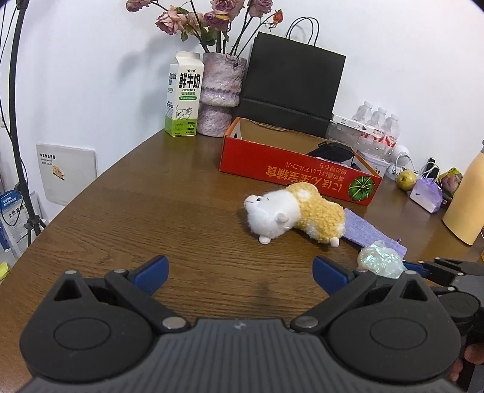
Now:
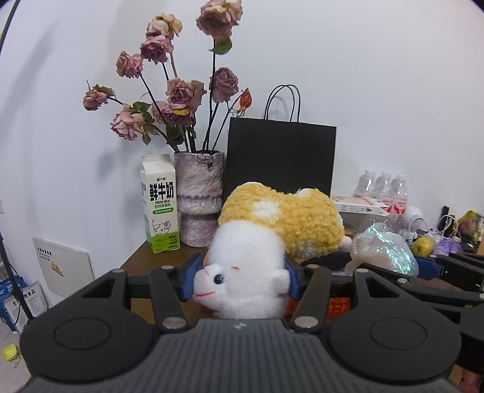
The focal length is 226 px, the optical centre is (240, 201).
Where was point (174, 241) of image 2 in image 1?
[192, 128]
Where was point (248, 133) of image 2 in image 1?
[271, 46]
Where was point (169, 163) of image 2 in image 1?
[198, 60]
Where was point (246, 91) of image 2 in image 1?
[279, 11]
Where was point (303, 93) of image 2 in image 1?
[321, 28]
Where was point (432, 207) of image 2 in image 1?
[420, 154]
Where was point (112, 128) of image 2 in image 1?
[158, 22]
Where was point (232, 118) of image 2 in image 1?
[259, 33]
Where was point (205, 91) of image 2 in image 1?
[243, 6]
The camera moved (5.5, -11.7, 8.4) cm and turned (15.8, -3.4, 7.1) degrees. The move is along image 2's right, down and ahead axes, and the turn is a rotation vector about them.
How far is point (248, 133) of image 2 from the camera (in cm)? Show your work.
In image 1: (271, 46)
Lens distortion: too large to triangulate
Estimated depth: about 50.1 cm
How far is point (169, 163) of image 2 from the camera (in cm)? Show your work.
In image 1: (198, 60)
Lens distortion: too large to triangulate
Estimated depth: about 51.0 cm
